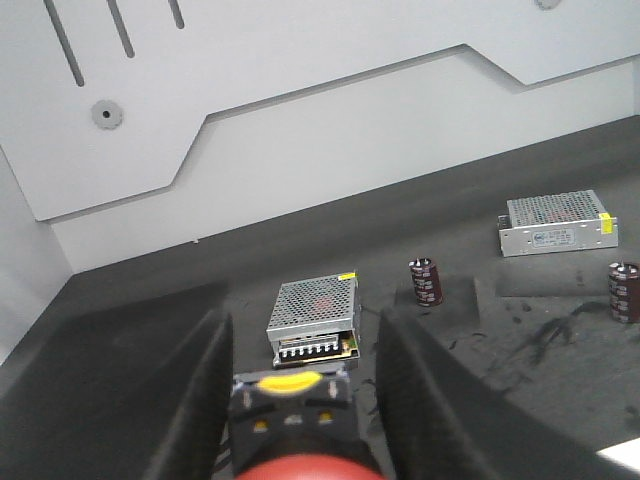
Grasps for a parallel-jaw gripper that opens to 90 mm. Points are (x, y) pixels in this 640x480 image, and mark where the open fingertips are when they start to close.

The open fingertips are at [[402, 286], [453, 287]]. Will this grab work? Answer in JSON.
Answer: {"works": true}

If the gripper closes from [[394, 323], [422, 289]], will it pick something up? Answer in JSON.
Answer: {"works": false, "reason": "finger_hits_object"}

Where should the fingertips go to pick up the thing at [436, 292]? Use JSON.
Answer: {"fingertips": [[405, 290], [448, 283]]}

